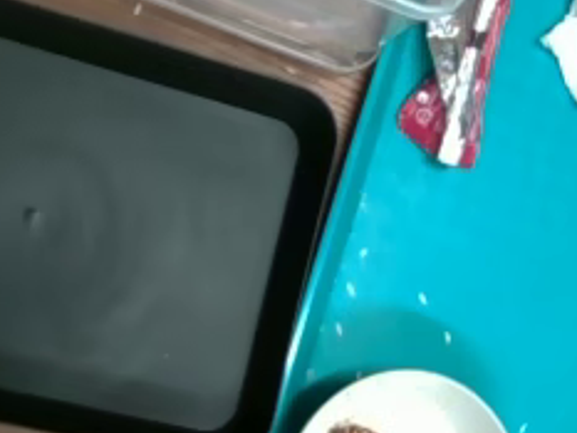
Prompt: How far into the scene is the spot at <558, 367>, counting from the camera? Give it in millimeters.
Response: 460

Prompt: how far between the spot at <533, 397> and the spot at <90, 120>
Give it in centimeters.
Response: 28.5

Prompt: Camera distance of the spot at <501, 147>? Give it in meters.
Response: 0.465

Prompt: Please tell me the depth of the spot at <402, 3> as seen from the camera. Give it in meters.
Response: 0.351

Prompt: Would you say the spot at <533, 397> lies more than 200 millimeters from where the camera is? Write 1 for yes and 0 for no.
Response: 1

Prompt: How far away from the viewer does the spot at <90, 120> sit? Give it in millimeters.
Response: 414

